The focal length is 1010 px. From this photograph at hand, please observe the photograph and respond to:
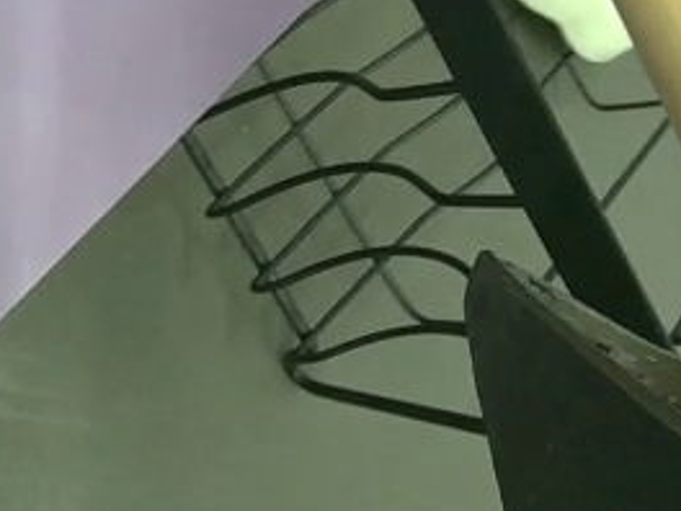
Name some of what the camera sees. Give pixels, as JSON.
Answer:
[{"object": "black wire basket", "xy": [421, 135]}]

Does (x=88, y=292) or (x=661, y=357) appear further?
(x=88, y=292)

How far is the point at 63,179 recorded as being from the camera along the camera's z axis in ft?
0.77

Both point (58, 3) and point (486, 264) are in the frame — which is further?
point (58, 3)

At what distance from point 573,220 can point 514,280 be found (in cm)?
5.4

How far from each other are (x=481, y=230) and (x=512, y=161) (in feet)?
0.68

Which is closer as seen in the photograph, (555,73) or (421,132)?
(421,132)

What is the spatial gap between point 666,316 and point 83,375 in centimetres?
28.0

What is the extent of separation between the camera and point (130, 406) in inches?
11.71

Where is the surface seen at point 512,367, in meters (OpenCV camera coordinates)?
(0.021, 0.014, 0.134)

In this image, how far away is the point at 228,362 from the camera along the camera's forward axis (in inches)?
12.58

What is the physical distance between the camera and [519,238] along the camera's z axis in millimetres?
400

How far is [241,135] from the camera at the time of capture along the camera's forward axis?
1.067ft

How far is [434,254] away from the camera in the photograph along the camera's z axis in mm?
372

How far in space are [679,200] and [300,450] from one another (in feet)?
0.77

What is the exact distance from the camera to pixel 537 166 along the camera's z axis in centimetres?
18.3

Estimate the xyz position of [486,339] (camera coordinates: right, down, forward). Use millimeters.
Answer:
(20, 11, 145)

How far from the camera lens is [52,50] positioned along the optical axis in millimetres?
222
